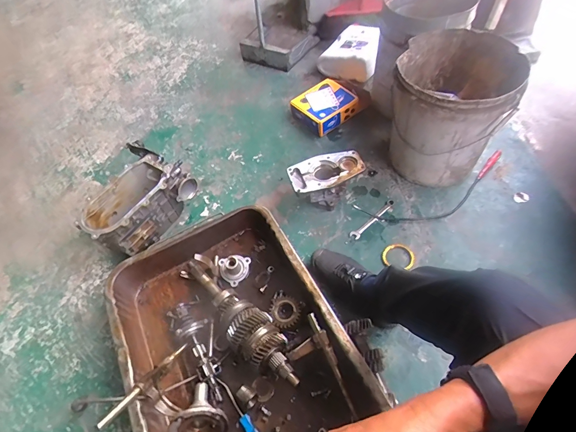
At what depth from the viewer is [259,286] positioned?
863 millimetres

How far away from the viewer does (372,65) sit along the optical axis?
1132mm

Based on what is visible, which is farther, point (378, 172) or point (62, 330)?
point (378, 172)

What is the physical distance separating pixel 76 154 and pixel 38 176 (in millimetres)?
143

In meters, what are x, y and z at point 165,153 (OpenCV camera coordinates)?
(-0.430, -0.219, 1.184)

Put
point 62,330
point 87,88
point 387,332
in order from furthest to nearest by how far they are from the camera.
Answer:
1. point 87,88
2. point 62,330
3. point 387,332

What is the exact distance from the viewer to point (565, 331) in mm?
324

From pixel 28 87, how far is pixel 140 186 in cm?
88.1

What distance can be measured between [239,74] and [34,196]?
2.837ft

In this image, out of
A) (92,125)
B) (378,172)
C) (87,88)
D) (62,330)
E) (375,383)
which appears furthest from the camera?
(87,88)

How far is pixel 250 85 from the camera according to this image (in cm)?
134.1

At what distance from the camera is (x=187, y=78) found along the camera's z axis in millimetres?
1422

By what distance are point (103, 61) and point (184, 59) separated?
40.0 centimetres

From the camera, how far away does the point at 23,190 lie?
1.143 m

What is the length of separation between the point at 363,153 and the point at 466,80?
1.160ft

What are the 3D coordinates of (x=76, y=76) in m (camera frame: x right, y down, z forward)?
(-0.948, -0.626, 1.511)

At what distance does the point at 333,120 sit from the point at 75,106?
1065 millimetres

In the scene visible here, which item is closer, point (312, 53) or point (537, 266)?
point (537, 266)

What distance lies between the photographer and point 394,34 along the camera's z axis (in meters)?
0.926

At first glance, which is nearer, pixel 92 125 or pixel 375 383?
pixel 375 383

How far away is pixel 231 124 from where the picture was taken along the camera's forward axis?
122.8 centimetres

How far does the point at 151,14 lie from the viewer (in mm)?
1779

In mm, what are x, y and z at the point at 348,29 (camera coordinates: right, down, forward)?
(236, -724, 1306)
